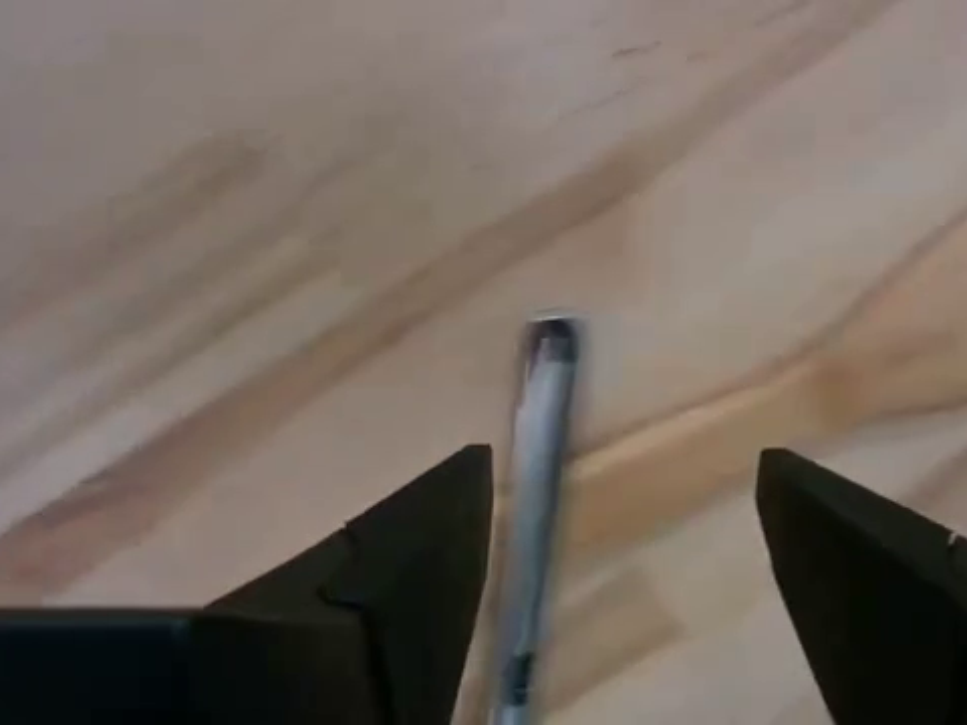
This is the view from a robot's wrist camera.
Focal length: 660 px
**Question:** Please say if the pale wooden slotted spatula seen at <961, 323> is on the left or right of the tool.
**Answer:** Right.

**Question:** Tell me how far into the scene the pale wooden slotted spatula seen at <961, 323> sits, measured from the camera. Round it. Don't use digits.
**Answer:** Twenty centimetres.

